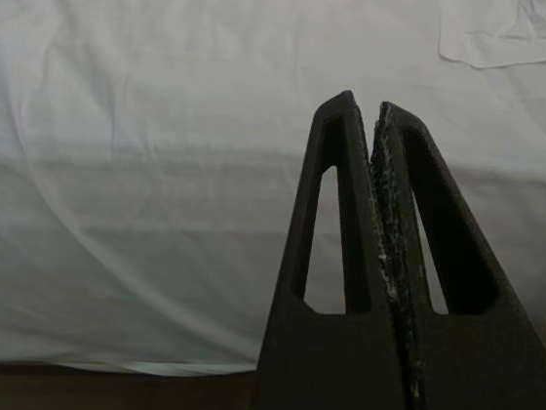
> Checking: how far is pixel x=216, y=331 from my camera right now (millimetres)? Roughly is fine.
499 mm.
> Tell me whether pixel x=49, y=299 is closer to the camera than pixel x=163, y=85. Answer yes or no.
No.
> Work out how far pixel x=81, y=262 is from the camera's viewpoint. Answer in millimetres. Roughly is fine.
459 mm.
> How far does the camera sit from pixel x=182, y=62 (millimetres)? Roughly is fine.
430 mm.
